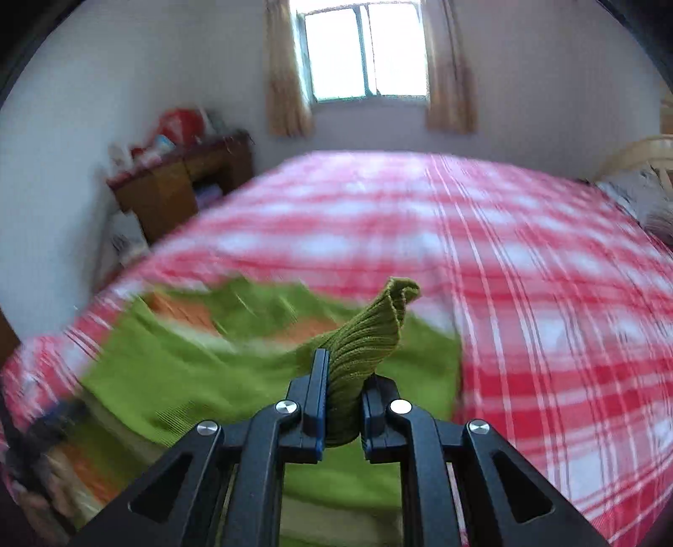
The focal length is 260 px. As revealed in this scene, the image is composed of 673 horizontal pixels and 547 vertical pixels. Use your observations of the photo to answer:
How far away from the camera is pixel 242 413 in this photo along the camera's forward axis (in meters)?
0.165

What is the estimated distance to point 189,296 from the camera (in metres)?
0.291

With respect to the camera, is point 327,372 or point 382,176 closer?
point 327,372

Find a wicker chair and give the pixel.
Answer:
(639,155)

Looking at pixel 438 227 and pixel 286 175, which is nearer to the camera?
pixel 438 227

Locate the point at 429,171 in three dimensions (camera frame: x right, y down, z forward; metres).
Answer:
(0.271, -0.351, 0.689)

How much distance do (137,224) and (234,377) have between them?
5.516 ft

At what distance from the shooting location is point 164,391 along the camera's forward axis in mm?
169

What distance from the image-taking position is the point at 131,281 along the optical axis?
0.318 metres

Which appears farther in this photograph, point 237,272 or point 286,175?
point 286,175

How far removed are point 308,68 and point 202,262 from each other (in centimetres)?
192.8

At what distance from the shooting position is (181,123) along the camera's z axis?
138.9 centimetres

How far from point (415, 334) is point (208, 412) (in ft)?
0.590

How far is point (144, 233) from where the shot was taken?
4.338 ft

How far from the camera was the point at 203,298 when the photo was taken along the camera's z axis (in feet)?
0.939

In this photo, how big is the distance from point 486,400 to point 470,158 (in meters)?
1.830

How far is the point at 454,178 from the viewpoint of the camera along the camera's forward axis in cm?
63.7

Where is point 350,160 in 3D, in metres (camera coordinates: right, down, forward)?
(0.042, -0.482, 0.887)
